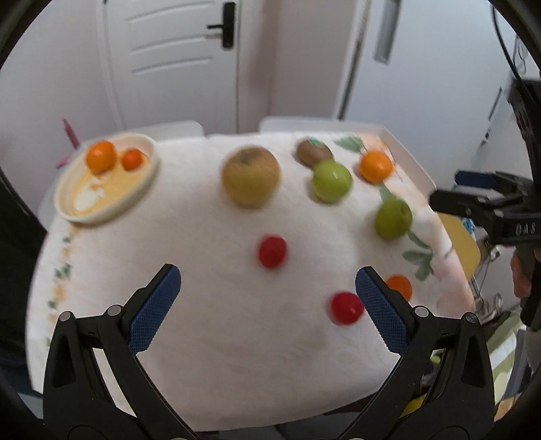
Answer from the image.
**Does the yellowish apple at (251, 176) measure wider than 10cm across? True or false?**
False

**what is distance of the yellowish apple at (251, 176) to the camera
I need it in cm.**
22.1cm

